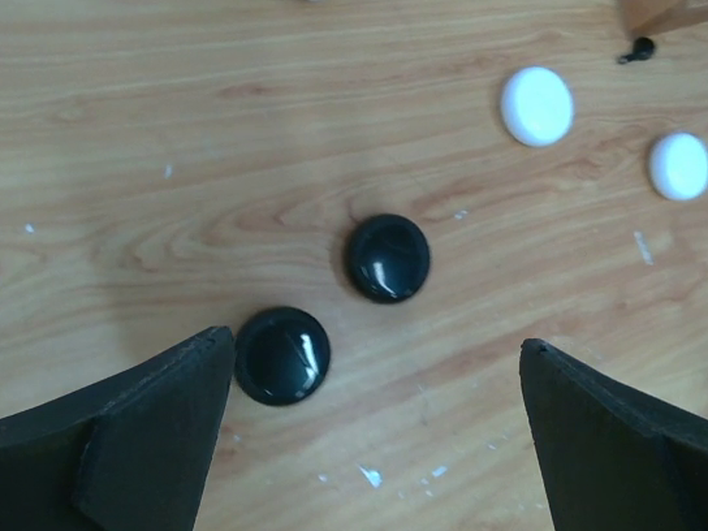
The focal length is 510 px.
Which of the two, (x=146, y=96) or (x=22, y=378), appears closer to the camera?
(x=22, y=378)

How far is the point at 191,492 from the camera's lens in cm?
12.1

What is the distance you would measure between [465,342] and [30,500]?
26.0 cm

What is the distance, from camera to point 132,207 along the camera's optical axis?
0.243m

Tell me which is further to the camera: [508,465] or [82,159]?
[508,465]

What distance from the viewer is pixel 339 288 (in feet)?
0.906

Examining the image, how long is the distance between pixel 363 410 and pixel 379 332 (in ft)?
0.142

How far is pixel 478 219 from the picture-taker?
312 millimetres

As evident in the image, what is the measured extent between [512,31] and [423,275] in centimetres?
18.0

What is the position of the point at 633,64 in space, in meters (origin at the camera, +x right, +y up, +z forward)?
(0.208, 0.150, 0.371)

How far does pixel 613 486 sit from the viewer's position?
0.278 feet

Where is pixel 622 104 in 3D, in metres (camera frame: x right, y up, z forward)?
(0.196, 0.117, 0.363)

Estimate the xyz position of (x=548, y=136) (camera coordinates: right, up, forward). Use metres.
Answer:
(0.123, 0.082, 0.317)

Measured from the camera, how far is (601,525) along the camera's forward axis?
8.9 centimetres

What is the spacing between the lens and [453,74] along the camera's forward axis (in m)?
0.313

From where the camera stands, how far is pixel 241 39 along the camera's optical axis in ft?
0.879

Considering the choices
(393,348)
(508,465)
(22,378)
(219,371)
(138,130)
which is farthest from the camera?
(508,465)

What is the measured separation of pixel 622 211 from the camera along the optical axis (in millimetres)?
356

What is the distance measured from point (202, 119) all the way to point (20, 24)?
84 millimetres

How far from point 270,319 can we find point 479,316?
0.132 m

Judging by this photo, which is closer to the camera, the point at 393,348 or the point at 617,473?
the point at 617,473

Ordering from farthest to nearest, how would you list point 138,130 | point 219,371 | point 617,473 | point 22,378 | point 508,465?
point 508,465 → point 138,130 → point 22,378 → point 219,371 → point 617,473

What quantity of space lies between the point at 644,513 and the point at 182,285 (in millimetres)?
217
